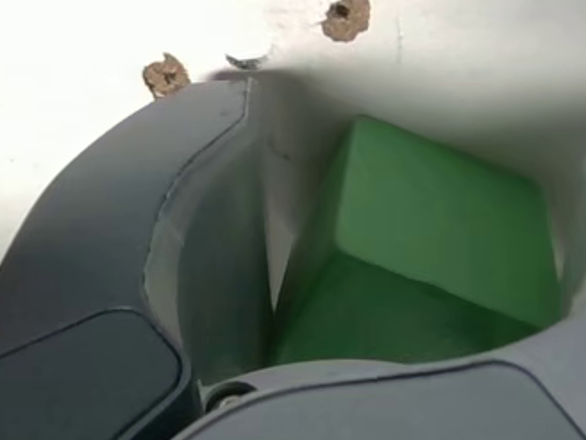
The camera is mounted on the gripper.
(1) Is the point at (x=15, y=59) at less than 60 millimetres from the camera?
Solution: nope
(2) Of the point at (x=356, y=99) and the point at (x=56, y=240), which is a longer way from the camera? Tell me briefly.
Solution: The point at (x=356, y=99), by depth.
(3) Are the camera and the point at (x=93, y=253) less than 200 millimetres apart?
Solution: yep
